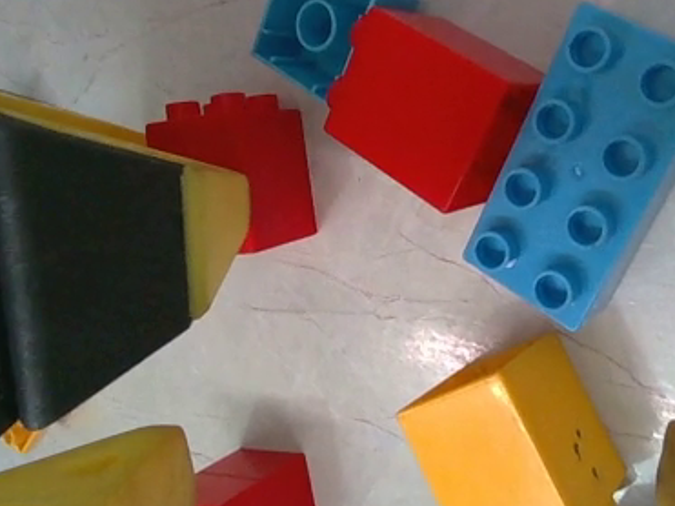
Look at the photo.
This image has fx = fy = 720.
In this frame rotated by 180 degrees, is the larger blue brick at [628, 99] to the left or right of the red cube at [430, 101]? left
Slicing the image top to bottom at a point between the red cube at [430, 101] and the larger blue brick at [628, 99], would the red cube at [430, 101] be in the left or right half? left
